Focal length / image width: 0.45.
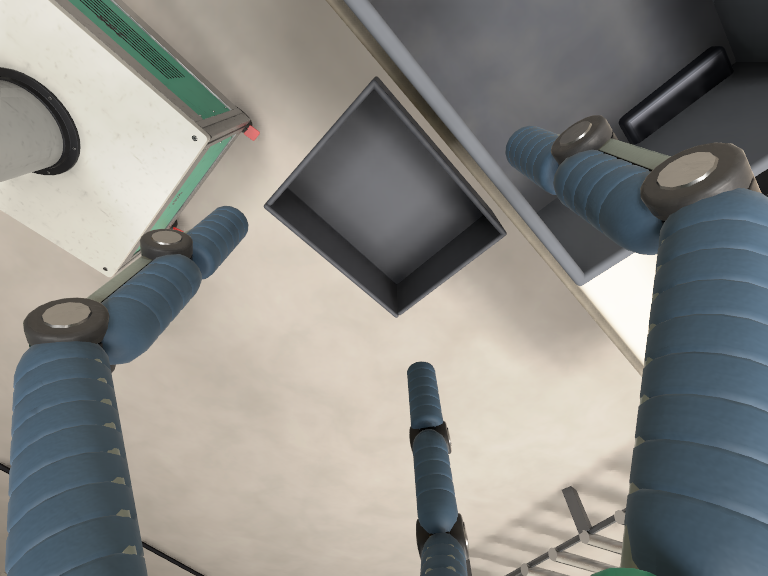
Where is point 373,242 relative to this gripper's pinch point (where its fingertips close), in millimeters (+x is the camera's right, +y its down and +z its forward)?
(-12, -28, 154)

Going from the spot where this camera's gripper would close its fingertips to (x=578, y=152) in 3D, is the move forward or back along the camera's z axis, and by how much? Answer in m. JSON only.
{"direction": "back", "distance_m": 0.071}

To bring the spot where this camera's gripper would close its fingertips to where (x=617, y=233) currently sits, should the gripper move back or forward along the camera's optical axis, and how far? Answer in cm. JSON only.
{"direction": "back", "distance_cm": 9.2}

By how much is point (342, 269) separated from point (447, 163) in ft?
0.364

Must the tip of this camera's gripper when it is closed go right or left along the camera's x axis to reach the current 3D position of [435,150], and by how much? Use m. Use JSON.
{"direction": "right", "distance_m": 0.031}

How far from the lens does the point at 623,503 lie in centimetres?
206.8

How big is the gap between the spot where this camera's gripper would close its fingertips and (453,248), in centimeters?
15.2

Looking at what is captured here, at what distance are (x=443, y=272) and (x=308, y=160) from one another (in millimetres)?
134

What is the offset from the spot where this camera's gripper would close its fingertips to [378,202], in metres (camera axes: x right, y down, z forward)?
(-0.008, -0.059, 0.134)

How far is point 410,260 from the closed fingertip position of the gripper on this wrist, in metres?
0.165

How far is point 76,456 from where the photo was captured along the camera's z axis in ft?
0.197

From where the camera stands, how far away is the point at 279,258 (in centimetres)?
123.8

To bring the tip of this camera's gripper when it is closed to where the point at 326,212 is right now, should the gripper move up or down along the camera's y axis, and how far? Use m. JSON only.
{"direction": "up", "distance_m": 0.052}

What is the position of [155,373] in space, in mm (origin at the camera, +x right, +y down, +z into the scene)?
(-989, 370, 1554)

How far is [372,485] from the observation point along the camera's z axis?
6.590 ft

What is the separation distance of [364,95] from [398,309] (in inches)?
6.50

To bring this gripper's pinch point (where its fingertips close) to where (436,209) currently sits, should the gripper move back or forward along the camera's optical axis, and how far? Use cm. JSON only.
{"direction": "forward", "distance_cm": 13.7}

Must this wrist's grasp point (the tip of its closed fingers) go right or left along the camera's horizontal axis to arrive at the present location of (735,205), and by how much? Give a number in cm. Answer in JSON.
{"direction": "right", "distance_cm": 5.1}

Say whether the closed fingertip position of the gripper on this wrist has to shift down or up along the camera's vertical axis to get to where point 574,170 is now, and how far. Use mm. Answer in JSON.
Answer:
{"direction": "up", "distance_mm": 17}

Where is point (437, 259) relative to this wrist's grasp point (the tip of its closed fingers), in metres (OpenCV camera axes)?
(0.044, -0.013, 0.149)
